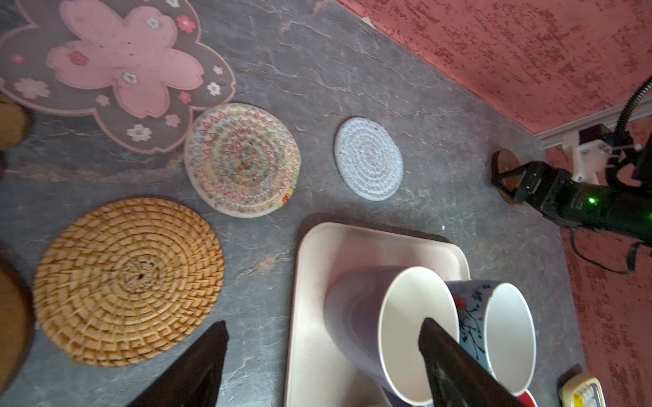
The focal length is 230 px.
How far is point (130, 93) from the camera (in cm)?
18.6
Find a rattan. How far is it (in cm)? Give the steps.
Position in the image: (129, 280)
Edges: (82, 216), (175, 345)
Size in pixels = √((175 - 82)² + (345 - 216)²) = 159 px
Physical size ≈ 10.6 cm
Distance from the camera = focal length · physical size / size in pixels = 230 · 10.6 / 159 = 15.3 cm
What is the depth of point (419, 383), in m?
0.18
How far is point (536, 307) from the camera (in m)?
0.44
